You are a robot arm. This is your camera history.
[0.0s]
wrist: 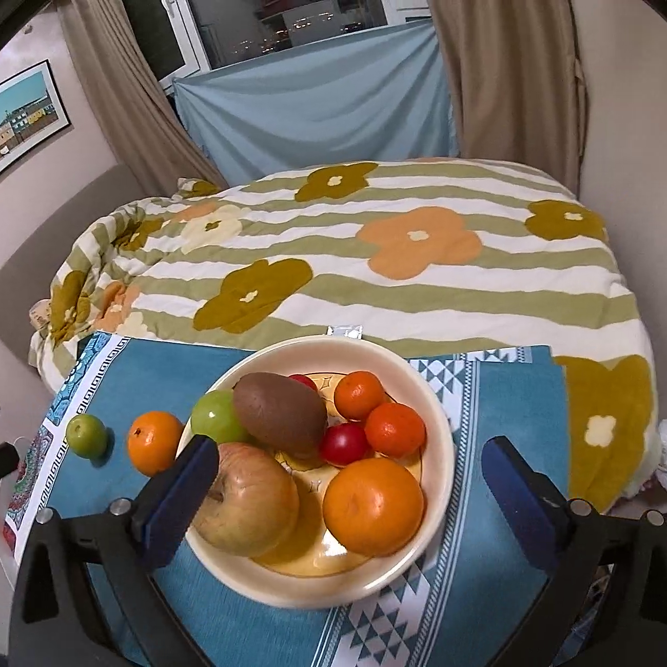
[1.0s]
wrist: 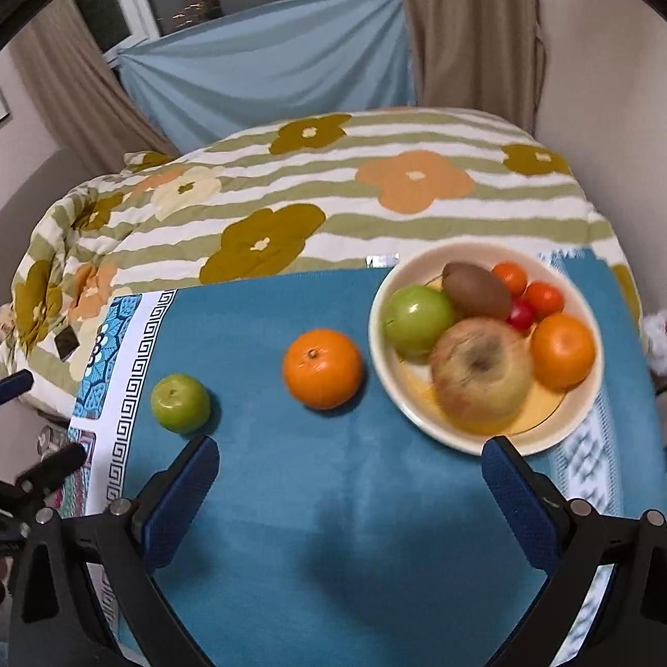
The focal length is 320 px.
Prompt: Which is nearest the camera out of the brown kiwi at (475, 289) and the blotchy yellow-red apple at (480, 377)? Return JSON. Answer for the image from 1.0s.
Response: {"result": "blotchy yellow-red apple"}

